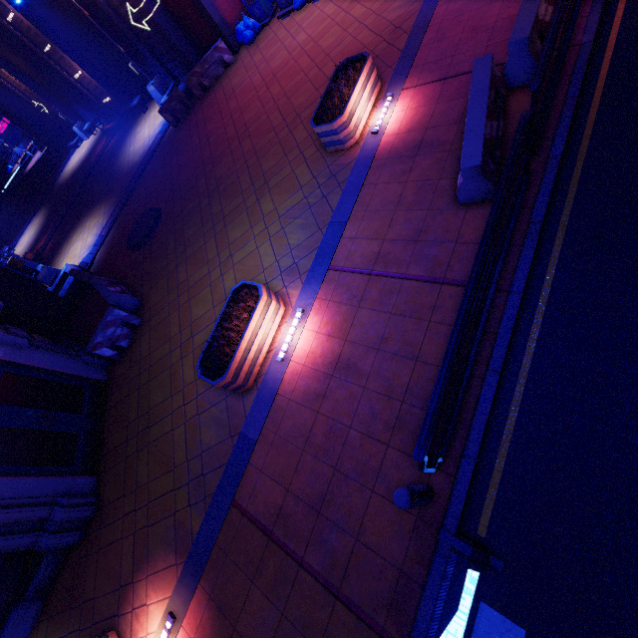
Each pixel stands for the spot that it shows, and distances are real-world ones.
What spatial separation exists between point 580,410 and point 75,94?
33638mm

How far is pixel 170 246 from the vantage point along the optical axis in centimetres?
1120

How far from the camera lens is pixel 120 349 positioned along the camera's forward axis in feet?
33.3

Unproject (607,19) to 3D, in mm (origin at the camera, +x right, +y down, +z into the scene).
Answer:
(5322, -5524, 5883)

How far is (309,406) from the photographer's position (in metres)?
5.91

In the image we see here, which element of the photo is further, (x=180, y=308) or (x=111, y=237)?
(x=111, y=237)

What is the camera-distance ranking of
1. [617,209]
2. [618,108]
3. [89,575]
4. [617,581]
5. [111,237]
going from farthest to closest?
1. [111,237]
2. [89,575]
3. [618,108]
4. [617,209]
5. [617,581]

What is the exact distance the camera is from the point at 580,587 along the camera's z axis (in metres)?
3.51

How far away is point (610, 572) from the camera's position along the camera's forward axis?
3436 mm

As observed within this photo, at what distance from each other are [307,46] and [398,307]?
1129cm

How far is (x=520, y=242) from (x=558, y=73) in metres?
3.44

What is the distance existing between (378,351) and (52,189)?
106ft

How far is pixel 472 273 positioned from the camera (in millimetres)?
3961

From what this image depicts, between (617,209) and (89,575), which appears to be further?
(89,575)

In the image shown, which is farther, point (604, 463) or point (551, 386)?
point (551, 386)

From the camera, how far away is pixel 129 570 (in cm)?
671

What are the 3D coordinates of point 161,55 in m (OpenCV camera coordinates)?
(-7.90, -13.26, 16.05)

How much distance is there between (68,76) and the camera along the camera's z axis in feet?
66.5

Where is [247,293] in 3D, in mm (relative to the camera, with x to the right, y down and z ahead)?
(-1523, -543, 6816)

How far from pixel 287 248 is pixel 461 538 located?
647cm

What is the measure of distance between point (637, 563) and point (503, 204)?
13.9 ft

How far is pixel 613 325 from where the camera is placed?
13.8 feet

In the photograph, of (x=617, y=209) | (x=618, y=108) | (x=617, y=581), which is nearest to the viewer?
(x=617, y=581)
